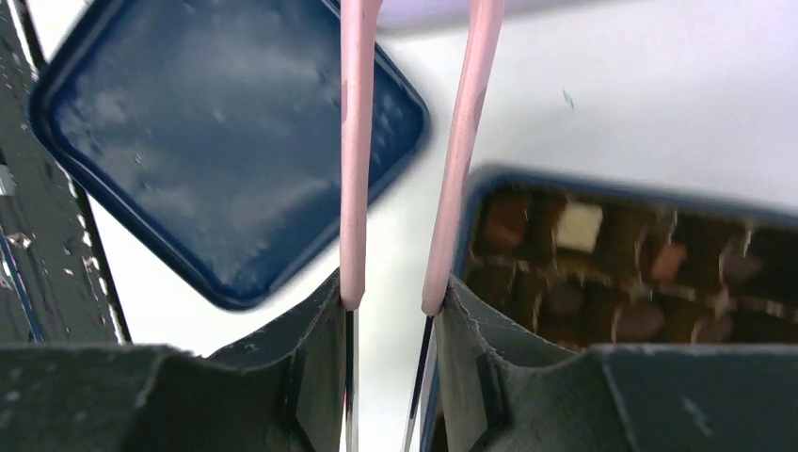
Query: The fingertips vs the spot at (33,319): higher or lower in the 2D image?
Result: higher
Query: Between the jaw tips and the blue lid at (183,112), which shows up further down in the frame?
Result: the jaw tips
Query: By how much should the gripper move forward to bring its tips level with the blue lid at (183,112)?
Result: 5.0 inches
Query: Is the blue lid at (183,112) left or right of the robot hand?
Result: left
